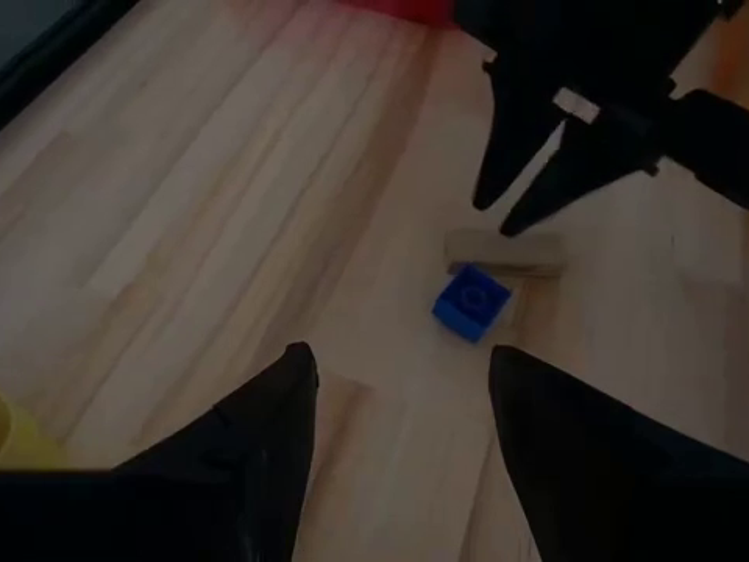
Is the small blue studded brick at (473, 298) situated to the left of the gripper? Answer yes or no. no
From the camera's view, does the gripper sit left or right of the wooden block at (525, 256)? left
